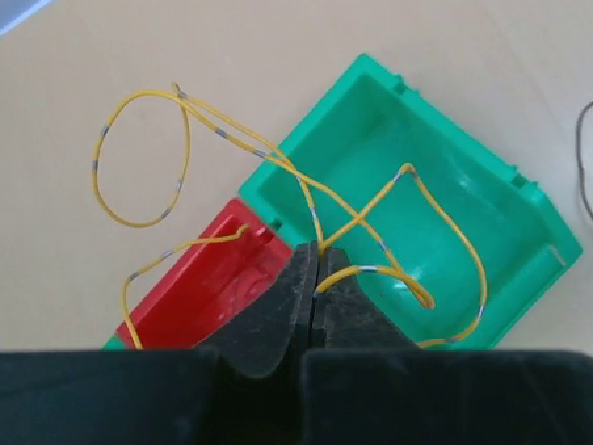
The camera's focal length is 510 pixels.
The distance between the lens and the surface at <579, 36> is 34 cm.
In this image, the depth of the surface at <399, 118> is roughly 34 cm.
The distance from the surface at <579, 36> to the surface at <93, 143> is 40 cm.
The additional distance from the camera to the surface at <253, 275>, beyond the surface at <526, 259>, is 8 cm.
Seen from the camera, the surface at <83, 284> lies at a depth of 45 cm.
